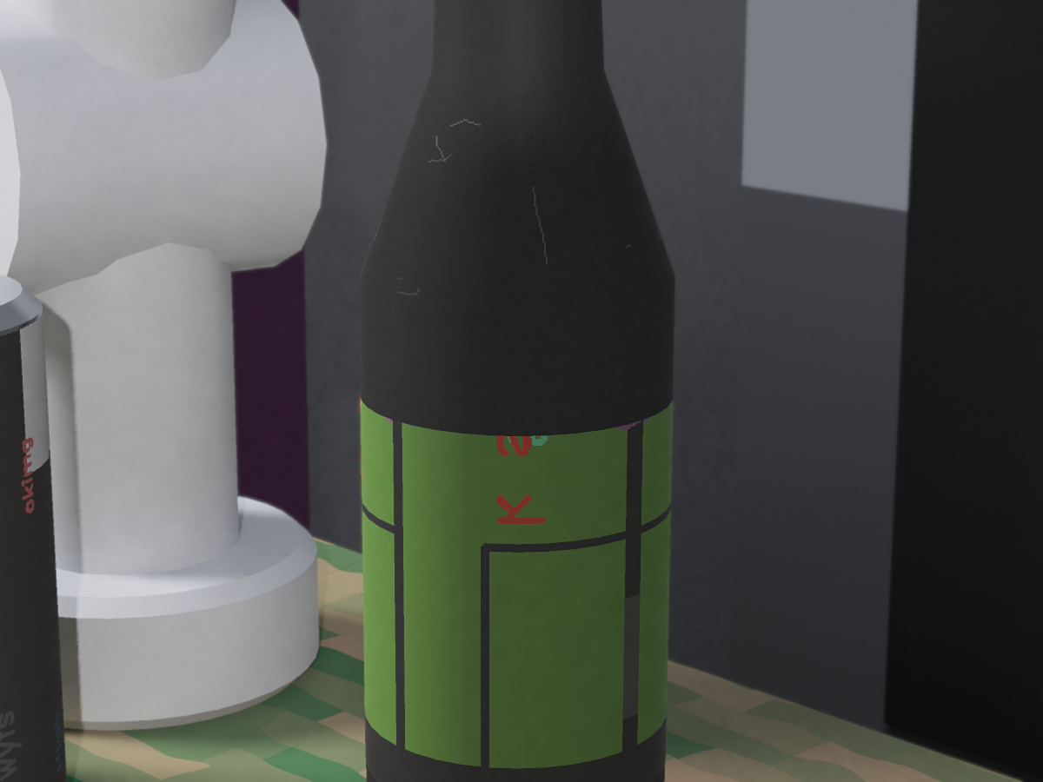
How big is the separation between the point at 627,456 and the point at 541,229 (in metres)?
0.046

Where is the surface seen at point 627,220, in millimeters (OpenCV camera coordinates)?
(19, -31, 424)

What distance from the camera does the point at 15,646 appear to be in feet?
1.640

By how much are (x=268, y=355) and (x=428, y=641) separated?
1.221 metres

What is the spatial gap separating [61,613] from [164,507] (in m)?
0.037

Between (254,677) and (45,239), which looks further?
(254,677)

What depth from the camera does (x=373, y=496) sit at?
440mm

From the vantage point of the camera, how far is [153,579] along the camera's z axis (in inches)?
22.91

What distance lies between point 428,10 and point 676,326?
1.363ft

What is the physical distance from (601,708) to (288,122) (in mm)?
197

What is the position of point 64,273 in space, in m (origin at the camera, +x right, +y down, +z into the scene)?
(-0.110, -0.028, 0.560)

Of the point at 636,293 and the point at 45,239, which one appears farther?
the point at 45,239

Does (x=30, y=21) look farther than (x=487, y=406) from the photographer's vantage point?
Yes

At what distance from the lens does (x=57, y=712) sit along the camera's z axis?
521 millimetres

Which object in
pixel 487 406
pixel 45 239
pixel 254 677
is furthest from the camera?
pixel 254 677

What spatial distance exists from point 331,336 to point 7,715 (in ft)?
4.097

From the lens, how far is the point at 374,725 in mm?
453

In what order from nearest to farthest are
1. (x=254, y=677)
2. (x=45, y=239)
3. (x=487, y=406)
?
1. (x=487, y=406)
2. (x=45, y=239)
3. (x=254, y=677)

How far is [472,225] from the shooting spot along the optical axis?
0.416 meters

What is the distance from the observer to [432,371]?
0.420 m

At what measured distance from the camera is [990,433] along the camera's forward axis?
96.80 inches

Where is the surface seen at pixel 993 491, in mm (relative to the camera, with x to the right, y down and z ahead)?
(500, 106, 2470)

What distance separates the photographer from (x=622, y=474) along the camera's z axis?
1.405 feet
